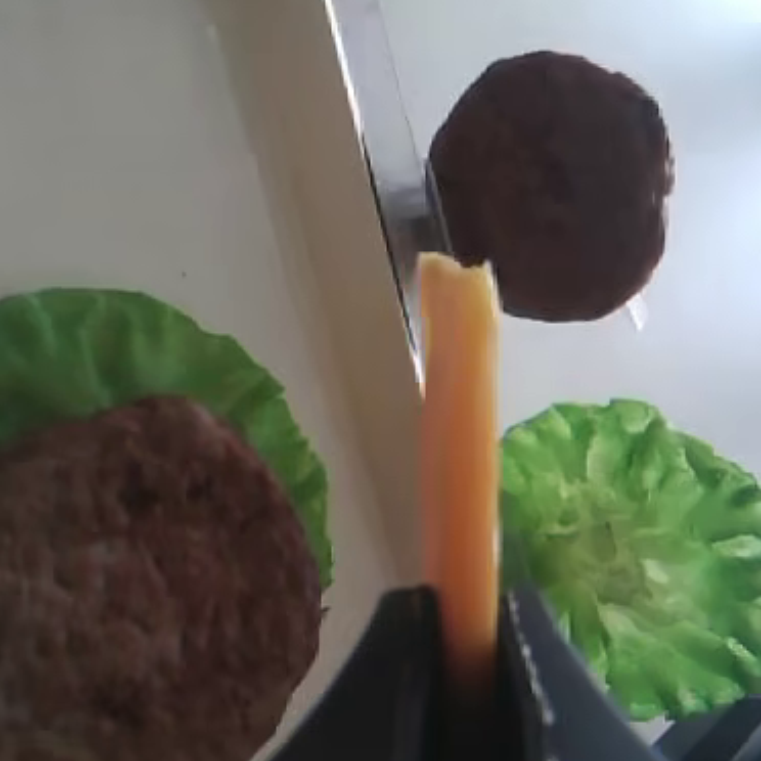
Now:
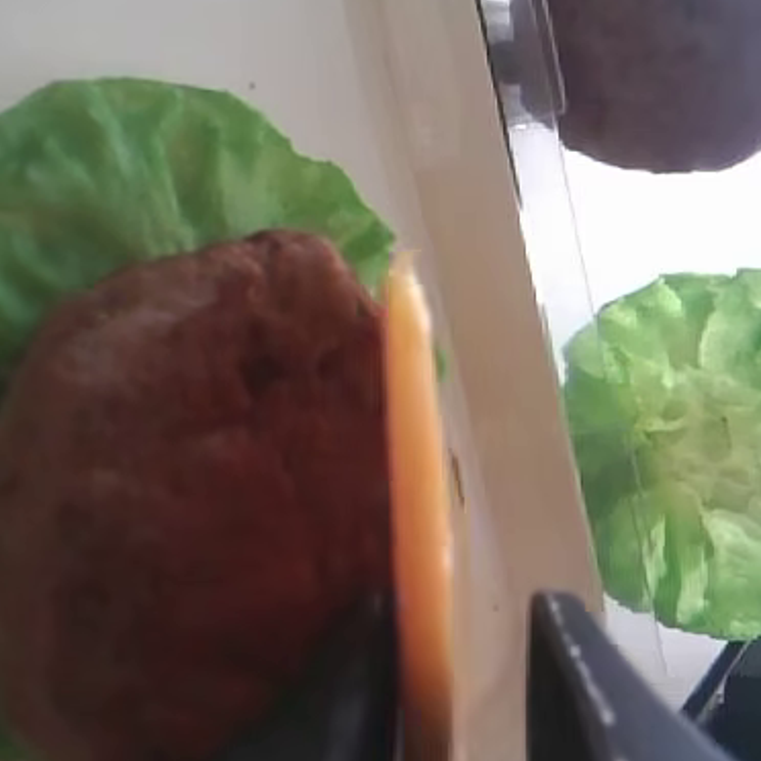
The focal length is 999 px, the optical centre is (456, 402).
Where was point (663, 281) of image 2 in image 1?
[554, 409]
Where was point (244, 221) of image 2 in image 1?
[153, 382]
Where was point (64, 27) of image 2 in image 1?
[27, 247]
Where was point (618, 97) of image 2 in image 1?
[508, 260]
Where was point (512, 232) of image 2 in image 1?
[408, 373]
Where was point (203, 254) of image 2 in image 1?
[95, 417]
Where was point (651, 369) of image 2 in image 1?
[550, 481]
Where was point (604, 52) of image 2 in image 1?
[494, 225]
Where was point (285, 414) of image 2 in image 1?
[156, 528]
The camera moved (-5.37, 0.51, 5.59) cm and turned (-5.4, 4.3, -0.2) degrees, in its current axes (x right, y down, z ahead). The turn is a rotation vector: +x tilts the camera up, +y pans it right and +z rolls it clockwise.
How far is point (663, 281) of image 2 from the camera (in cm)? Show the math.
Match in image 1: (554, 409)
Lens distortion: small
With the camera's turn undone = (554, 409) rotated by (5.4, -4.3, 0.2) degrees = (479, 315)
Disparity in x = 479 − 663 = -184 px
Pixels from centre = 479 − 456 = 23 px
Depth = (focal length × move right − pixels from centre × move ahead) / disparity = (999 × (-5.37) − 23 × 5.59) / (-184) = (-5364.63 − 128.57) / (-184) = -5493.2 / (-184) = 29.9 cm
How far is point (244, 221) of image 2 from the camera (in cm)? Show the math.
Match in image 1: (153, 382)
Lens distortion: small
With the camera's turn undone = (153, 382) rotated by (5.4, -4.3, 0.2) degrees = (67, 284)
Disparity in x = 67 − 244 = -177 px
Pixels from centre = 67 − 456 = -389 px
Depth = (focal length × move right − pixels from centre × move ahead) / disparity = (999 × (-5.37) − (-389) × 5.59) / (-177) = (-5364.63 − (-2174.51)) / (-177) = -3190.12 / (-177) = 18.0 cm
